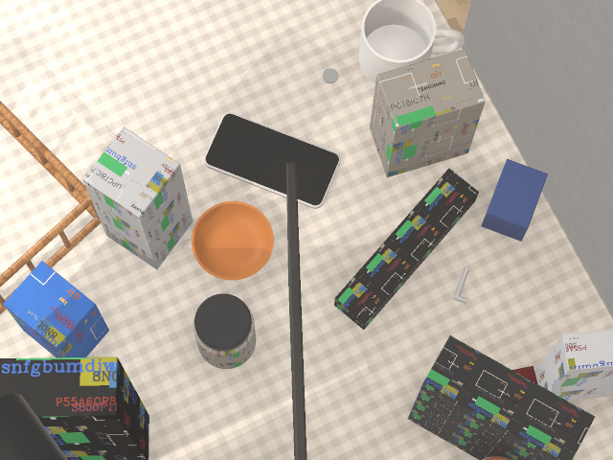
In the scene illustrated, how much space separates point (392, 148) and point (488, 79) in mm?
1097

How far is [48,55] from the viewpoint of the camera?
177.5 centimetres

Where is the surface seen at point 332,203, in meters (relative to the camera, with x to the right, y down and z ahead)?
(0.031, -0.031, 1.723)

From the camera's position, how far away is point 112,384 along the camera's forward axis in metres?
1.344

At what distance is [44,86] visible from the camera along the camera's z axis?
5.784ft

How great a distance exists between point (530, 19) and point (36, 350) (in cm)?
105.4

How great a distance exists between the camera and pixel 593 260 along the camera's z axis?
2.578m

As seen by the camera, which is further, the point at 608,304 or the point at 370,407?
the point at 608,304

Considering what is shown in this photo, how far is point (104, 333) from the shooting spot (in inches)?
65.62

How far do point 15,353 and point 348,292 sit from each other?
38.0cm

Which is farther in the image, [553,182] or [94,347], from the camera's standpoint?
[553,182]

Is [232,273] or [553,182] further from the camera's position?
[553,182]

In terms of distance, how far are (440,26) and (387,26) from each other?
0.210 ft

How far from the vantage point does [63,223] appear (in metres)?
1.627

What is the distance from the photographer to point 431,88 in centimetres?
158.9

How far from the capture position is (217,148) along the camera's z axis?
173.3 cm

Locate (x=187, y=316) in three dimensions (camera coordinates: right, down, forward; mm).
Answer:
(-135, 98, 1683)

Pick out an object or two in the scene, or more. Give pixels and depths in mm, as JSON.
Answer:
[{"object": "box", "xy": [495, 409], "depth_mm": 1443}]
